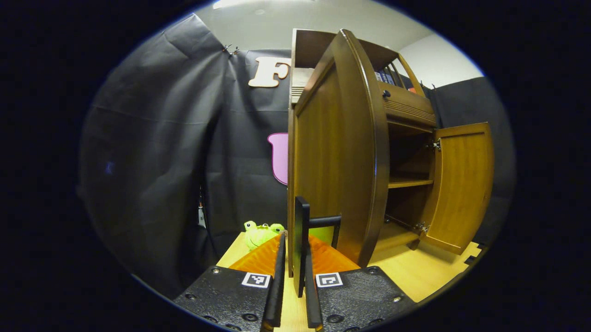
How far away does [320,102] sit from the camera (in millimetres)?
186

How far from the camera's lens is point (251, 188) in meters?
0.605

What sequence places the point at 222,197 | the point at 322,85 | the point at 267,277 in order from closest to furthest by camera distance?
the point at 267,277
the point at 322,85
the point at 222,197

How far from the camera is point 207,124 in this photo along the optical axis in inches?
18.51

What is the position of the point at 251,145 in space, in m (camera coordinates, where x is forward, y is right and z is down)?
(0.604, -0.185, -0.112)

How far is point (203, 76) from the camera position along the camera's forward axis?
411mm

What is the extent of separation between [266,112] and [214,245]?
742 mm

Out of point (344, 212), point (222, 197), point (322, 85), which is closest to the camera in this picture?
point (344, 212)

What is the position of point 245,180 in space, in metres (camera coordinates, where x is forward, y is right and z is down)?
(0.601, -0.209, 0.055)

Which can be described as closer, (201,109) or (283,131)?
(201,109)

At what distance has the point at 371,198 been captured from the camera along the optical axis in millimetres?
91

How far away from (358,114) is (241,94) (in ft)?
2.234

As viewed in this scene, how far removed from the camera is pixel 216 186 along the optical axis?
0.559 meters

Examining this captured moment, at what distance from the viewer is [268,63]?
2.002 ft

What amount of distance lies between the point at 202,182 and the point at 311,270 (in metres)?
0.607

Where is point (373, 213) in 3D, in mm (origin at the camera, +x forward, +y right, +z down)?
(91, 57, 36)

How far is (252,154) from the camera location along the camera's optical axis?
1.985 feet

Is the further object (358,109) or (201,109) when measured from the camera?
(201,109)

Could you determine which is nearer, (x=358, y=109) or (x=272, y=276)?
(x=272, y=276)

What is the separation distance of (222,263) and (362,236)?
0.541m

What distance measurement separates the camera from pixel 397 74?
448mm

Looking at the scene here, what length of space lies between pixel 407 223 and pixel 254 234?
626mm

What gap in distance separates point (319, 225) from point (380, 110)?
11.5 cm
